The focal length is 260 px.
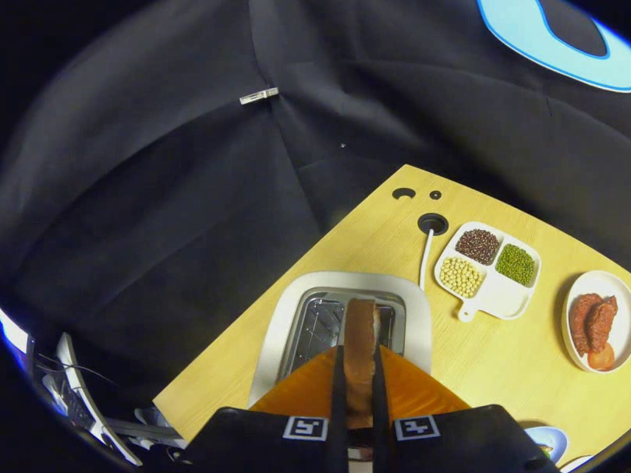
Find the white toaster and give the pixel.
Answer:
(340,322)

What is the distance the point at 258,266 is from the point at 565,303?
0.83m

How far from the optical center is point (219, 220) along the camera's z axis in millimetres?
703

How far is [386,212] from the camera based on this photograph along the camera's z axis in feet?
1.55

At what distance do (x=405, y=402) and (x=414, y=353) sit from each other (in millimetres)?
81

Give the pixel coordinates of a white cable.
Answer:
(426, 257)

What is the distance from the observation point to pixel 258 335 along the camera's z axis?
0.37 metres

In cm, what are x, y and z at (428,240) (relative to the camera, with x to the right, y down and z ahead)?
(18.3, 0.6, 38.8)

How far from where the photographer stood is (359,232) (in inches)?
17.75

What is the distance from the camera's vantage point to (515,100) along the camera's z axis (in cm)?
26.9

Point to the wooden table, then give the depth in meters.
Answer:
[480,358], 0.246 meters

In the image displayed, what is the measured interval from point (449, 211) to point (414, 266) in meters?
0.16

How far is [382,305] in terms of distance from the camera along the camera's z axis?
0.18 meters

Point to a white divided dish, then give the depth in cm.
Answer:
(490, 269), 31.6 cm

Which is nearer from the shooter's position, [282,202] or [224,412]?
[224,412]

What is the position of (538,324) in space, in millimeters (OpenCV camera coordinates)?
(315, 144, 241)

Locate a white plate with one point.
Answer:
(601,319)

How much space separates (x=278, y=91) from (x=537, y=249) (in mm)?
764

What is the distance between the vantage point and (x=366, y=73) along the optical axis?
0.46 metres

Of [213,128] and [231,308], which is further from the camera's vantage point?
[231,308]

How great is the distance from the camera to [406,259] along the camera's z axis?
0.39 meters

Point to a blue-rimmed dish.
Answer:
(548, 441)

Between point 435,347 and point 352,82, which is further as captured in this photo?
point 352,82
